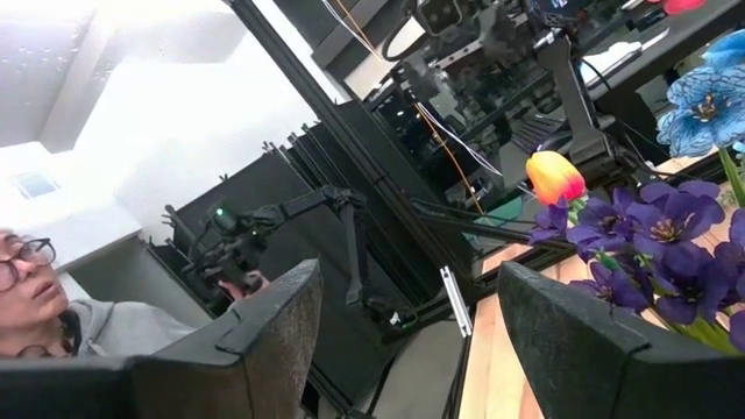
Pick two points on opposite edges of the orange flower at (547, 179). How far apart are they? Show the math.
Physical size ~ 3.0 cm
Endpoints: (533, 186), (574, 167)
Size in the image = sqrt((574 - 533)**2 + (186 - 167)**2) = 45 px
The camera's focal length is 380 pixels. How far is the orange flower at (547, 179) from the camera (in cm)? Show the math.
Distance = focal length * physical size / size in the image = 380 * 3.0 / 45 = 25.3 cm
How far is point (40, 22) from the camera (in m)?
2.097
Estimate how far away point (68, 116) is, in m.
2.609
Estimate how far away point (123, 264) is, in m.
2.648
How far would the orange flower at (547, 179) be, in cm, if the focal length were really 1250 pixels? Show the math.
Distance = focal length * physical size / size in the image = 1250 * 3.0 / 45 = 83.3 cm
